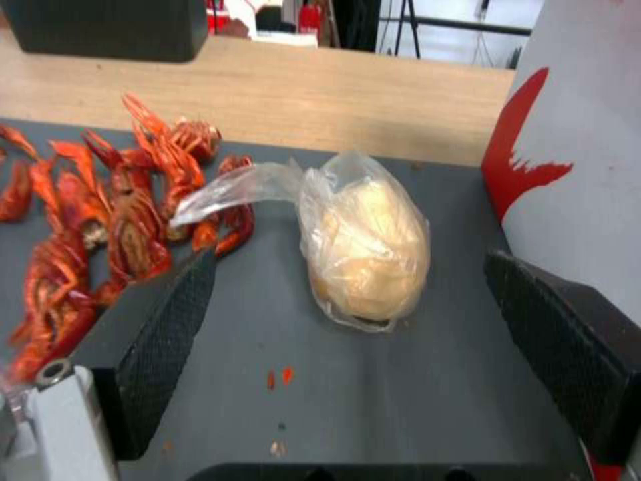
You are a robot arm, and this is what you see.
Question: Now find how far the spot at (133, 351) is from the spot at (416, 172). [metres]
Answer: About 0.313 metres.

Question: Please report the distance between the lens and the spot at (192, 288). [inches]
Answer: Around 3.9 inches.

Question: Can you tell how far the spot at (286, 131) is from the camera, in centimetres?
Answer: 38.6 centimetres from the camera.

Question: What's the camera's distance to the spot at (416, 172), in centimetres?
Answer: I'd estimate 34.2 centimetres.

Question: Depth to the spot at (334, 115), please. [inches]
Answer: Close to 16.5 inches.

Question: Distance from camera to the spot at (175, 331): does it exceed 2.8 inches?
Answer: Yep

